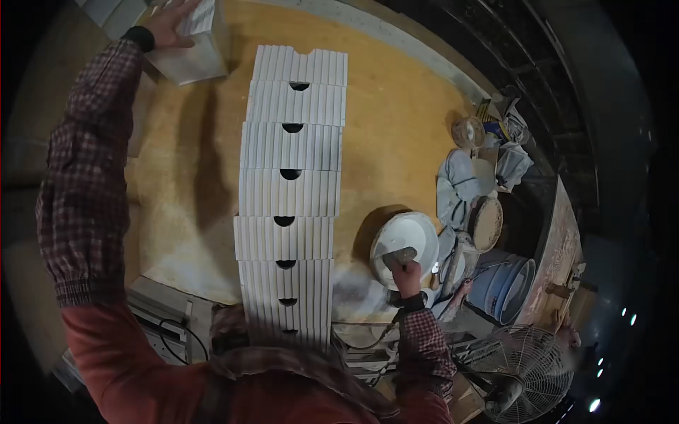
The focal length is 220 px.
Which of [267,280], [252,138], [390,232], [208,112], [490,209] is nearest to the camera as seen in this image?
[252,138]

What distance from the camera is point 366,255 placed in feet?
1.744

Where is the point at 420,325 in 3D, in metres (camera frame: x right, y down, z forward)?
(0.179, 0.245, 0.364)

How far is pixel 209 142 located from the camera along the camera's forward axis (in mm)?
417

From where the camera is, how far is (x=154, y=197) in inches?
15.11

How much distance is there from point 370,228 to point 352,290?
17.1cm

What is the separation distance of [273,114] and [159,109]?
355 millimetres

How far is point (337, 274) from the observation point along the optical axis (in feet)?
1.702

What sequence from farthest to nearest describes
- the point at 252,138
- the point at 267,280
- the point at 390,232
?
the point at 390,232
the point at 267,280
the point at 252,138

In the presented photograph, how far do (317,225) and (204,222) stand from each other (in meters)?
0.290

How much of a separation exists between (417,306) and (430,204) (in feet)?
0.922

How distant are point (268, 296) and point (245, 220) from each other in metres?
0.120

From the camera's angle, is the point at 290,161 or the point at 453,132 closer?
the point at 290,161

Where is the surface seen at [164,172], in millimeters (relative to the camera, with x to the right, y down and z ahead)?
(-380, -73, 386)

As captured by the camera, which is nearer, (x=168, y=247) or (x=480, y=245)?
(x=168, y=247)

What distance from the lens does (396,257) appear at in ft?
1.504

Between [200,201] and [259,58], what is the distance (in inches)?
12.72

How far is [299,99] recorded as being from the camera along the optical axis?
273mm

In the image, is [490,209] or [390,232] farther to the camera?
[490,209]

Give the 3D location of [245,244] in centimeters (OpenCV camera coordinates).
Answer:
(-11.8, 5.5, 27.8)

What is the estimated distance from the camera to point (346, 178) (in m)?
0.497

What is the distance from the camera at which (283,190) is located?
0.284 meters

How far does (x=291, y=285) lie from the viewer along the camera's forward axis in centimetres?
30.2
